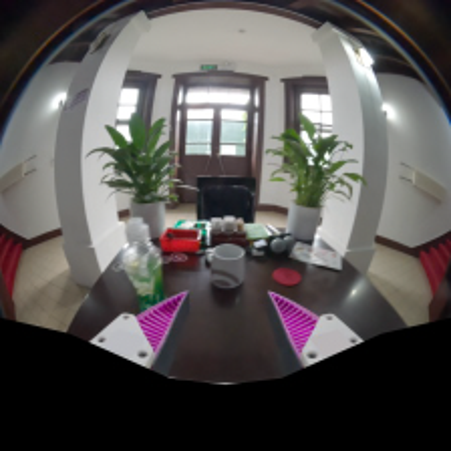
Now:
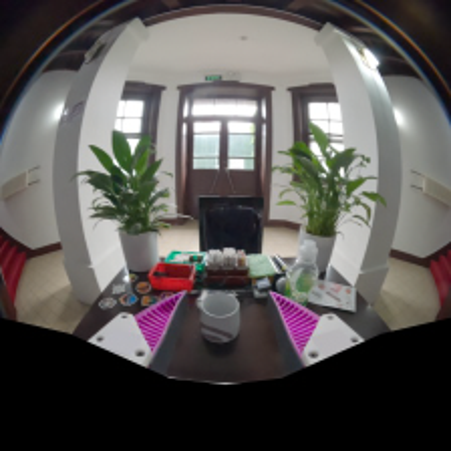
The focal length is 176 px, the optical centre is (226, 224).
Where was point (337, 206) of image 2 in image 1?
[321, 182]
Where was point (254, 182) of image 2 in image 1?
[245, 167]
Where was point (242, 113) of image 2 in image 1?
[235, 102]
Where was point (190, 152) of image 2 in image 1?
[183, 138]
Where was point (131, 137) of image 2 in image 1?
[125, 124]
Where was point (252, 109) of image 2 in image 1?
[245, 98]
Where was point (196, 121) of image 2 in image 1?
[189, 109]
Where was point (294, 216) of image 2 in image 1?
[283, 199]
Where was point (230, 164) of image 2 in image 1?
[222, 150]
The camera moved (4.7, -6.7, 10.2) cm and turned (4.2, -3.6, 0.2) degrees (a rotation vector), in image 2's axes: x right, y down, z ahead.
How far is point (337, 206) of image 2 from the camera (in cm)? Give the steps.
In image 1: (321, 182)
Lens distortion: too large to triangulate
Depth ~ 57.7 cm
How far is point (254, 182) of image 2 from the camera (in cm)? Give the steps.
In image 1: (245, 167)
Lens distortion: small
With the camera's turn undone = (245, 167) rotated by (-4.2, 3.6, -0.2) degrees = (256, 180)
Shift in x = 256 - 254 = 2 px, too small to triangulate
Depth ~ 373.2 cm
